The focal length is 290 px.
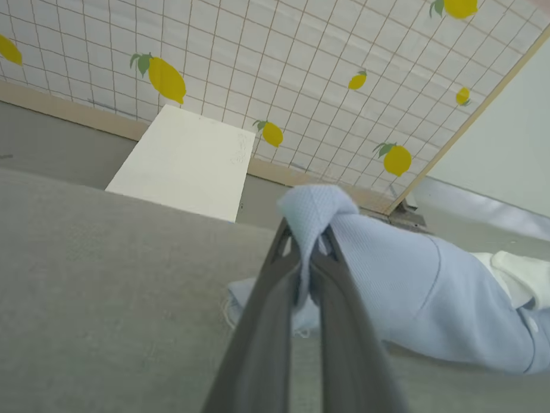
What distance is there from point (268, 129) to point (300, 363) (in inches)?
23.71

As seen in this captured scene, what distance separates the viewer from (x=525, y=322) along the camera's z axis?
211 mm

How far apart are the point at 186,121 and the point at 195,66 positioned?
125mm

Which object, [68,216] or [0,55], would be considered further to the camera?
[0,55]

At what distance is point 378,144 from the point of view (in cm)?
72.3

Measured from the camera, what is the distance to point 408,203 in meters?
0.89

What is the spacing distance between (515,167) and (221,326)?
47.07 inches

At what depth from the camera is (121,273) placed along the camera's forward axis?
0.664ft

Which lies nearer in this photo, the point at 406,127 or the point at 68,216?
the point at 68,216

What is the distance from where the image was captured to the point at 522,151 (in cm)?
91.4

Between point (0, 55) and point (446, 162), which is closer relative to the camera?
point (0, 55)

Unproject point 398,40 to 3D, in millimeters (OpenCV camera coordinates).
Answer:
(242, -326, 542)

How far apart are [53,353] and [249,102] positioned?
1.973 ft

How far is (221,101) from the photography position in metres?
0.67

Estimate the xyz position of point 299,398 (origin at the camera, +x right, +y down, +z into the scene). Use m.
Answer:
(0.015, 0.118, 0.179)

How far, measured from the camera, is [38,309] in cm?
17.4

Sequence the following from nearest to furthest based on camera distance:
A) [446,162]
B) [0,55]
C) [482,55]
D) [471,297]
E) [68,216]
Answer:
[471,297] < [68,216] < [482,55] < [0,55] < [446,162]

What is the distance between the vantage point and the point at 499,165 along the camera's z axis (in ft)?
3.16

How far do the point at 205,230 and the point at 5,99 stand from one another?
80.4 cm

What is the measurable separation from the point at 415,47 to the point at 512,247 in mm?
955

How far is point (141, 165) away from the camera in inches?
22.00

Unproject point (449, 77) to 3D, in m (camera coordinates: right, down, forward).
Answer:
(0.371, -0.276, 0.585)

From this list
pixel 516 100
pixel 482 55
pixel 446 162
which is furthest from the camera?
pixel 446 162
